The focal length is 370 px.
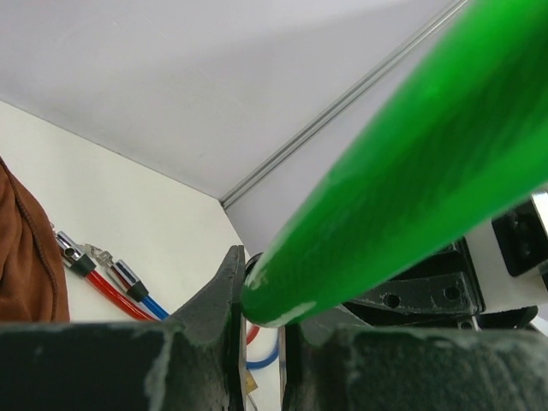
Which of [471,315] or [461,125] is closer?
[461,125]

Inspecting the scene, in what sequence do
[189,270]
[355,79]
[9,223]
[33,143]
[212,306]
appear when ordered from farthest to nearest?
[355,79] → [189,270] → [33,143] → [9,223] → [212,306]

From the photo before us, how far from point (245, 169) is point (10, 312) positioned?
2.511ft

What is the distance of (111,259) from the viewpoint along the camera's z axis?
0.497 metres

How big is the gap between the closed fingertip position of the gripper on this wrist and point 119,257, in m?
0.444

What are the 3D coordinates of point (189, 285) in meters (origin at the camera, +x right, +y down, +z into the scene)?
(-0.145, 0.138, 0.633)

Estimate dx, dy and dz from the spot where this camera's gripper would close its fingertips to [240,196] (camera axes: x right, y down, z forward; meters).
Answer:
(-0.098, -0.046, 0.960)

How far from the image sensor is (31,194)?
0.434m

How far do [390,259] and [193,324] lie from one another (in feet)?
0.132

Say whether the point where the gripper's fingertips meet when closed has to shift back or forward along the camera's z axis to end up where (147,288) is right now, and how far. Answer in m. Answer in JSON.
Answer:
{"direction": "forward", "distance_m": 0.387}

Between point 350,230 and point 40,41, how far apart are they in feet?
2.136

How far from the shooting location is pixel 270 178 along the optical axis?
42.77 inches

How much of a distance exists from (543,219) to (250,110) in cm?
76.3

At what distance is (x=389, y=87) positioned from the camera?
101.3cm

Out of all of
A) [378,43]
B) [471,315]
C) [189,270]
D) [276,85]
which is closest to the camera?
[471,315]

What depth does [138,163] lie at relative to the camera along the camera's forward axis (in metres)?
0.789

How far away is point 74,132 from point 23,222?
0.329 m

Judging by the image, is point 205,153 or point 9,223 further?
point 205,153

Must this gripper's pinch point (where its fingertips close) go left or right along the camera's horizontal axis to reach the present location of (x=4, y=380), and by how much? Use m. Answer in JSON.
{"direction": "left", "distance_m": 0.019}

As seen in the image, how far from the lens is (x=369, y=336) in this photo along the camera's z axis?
0.034 meters

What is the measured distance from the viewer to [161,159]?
2.815ft

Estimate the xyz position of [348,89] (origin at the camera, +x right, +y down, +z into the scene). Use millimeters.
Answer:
(205, -321, 1028)

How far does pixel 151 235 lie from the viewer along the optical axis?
0.644m

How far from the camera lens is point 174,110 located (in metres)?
0.768

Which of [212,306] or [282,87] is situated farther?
[282,87]

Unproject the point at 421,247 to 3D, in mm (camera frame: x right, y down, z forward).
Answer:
(25, 7, 63)

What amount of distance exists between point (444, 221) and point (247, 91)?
2.703ft
